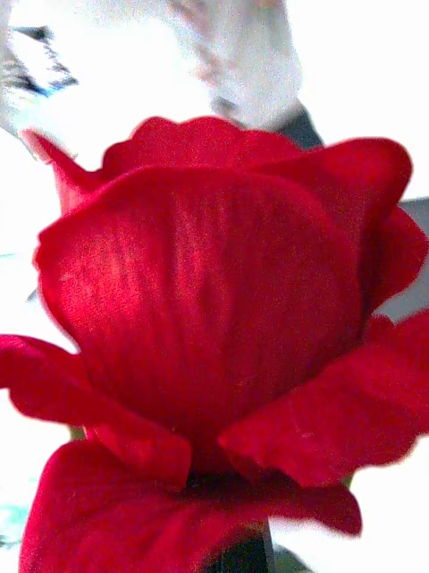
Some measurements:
1. From where this photo was taken, how far away is pixel x=371, y=551 (m)?
0.329 m
2. Judging from the image, how far is pixel x=402, y=554 from pixel x=400, y=469 (m)?
0.076 m
3. Quick one: pixel x=402, y=554 or pixel x=400, y=469, which is farther out from the camera?
pixel x=400, y=469
4. From this vantage point, how far off is pixel x=377, y=512 (m)?
0.349 m
5. Please compute the straight-line distance between pixel x=371, y=551 and pixel x=377, y=512. Report lengths in m.
0.035 m
